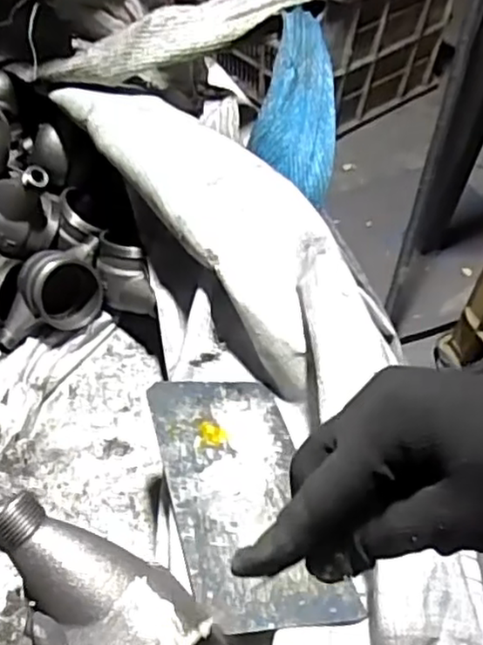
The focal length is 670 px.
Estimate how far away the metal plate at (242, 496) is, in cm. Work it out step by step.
Opposite edges: (184, 381), (289, 628)
Physical span ≈ 21.2 cm
Span in pixels = √((289 − 184)² + (628 − 381)²) = 268 px
Depth = focal length × physical span / span in pixels = 670 × 21.2 / 268 = 53.0 cm
